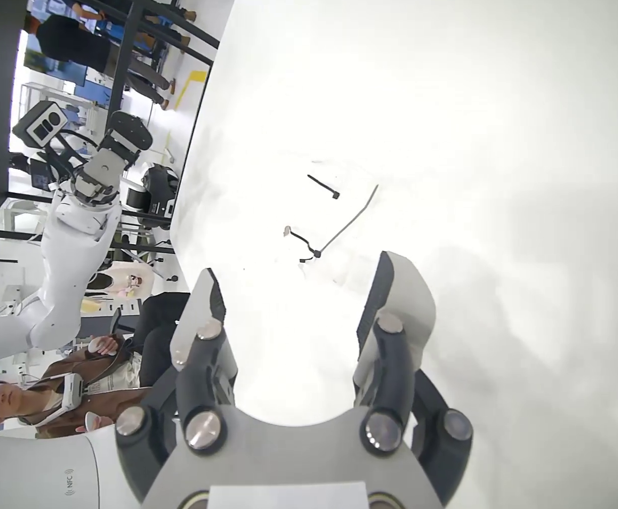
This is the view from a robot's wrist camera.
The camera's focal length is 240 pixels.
(1) What depth does the camera see the spot at pixel (198, 321) at (centimetres)?
Solution: 9.2 centimetres
(2) What's the camera's distance to the spot at pixel (375, 93) (centimetres)?
Solution: 19.7 centimetres
(3) Tell me how far into the scene the spot at pixel (110, 263) sits, measured from the camera. Measure in centimetres.
Solution: 167.9 centimetres
